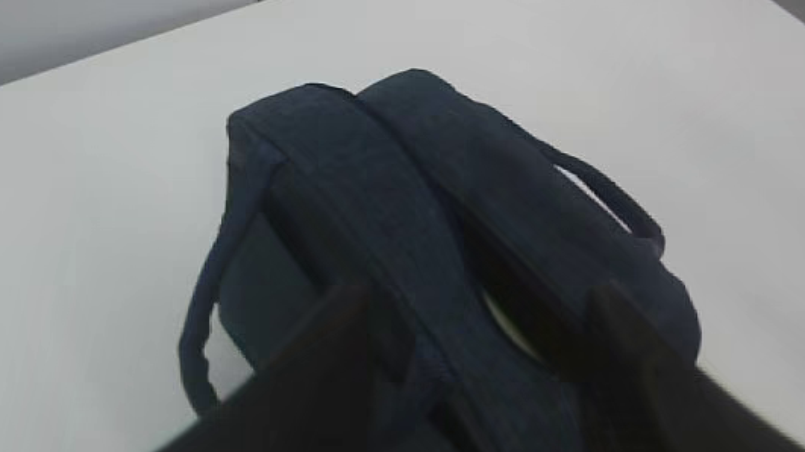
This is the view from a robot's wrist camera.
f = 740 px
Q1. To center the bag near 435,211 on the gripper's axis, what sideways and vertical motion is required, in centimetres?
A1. 1.6 centimetres left / 6.5 centimetres down.

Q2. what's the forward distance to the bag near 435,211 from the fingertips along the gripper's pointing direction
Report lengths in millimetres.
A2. 183 millimetres.

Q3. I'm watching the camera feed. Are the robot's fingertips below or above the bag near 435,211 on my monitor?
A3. Below.

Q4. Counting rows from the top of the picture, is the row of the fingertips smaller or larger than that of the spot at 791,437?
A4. Smaller.

